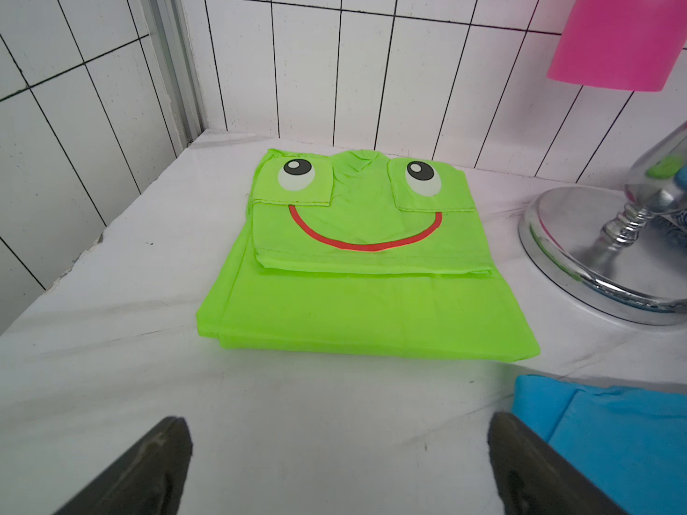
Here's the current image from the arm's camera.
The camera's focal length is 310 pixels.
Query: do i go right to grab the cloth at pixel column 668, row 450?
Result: yes
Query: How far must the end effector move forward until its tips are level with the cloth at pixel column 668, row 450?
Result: The cloth at pixel column 668, row 450 is 45 mm ahead.
